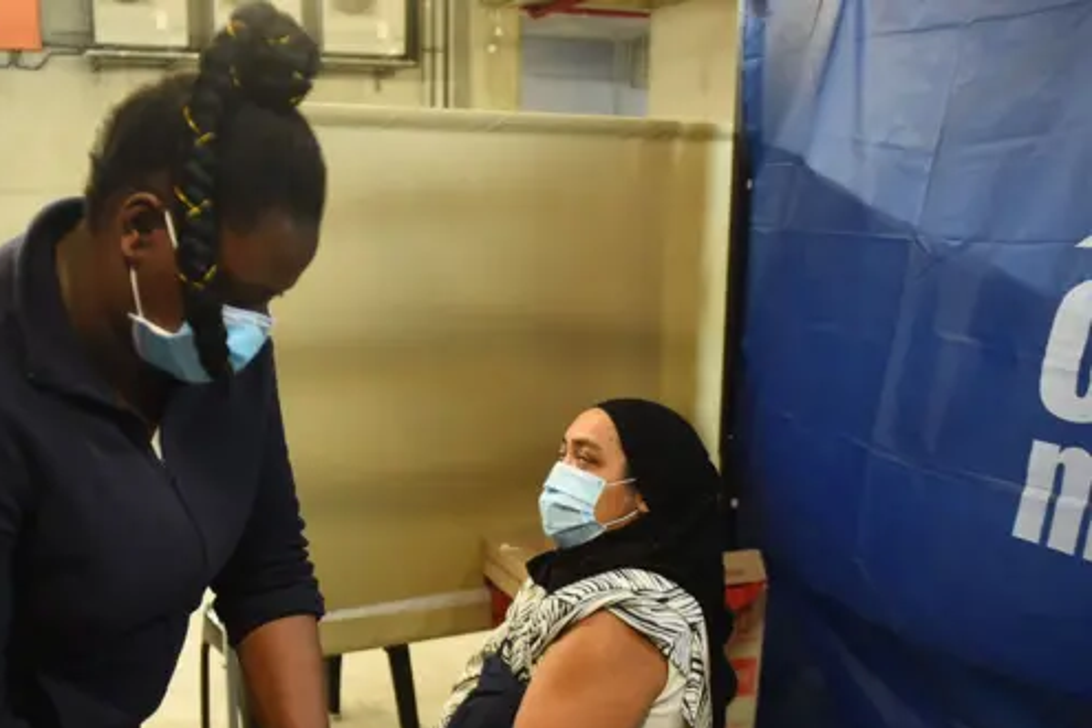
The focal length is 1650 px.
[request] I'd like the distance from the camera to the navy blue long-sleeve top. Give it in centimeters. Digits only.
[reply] 159
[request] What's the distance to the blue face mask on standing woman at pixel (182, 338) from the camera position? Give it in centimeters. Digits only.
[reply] 156
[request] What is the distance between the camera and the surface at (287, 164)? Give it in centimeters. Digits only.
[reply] 153
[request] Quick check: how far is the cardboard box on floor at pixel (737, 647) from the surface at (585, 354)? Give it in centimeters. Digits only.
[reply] 65
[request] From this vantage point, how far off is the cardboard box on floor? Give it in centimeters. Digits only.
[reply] 311
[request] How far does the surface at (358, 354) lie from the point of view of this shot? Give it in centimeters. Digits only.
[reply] 307
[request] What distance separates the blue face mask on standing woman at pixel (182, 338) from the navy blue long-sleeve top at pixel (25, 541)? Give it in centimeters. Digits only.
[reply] 25
